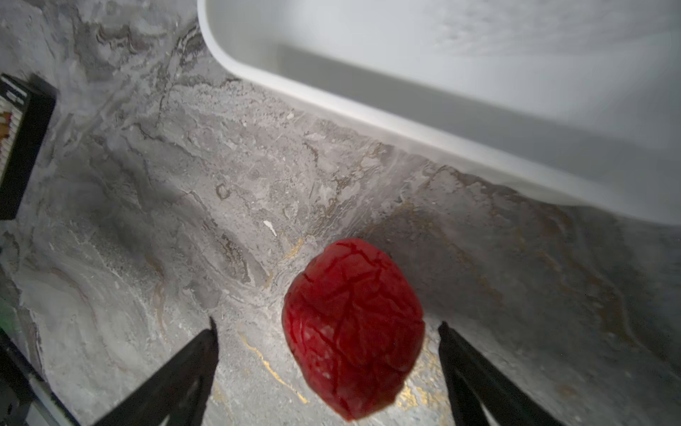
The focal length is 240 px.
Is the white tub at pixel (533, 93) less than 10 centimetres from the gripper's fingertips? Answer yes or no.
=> No
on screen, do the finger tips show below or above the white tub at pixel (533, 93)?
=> Below
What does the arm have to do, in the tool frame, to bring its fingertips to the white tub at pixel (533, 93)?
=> 11.3 centimetres right; 8.2 centimetres up; 8.5 centimetres forward
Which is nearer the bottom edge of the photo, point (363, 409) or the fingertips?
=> Point (363, 409)
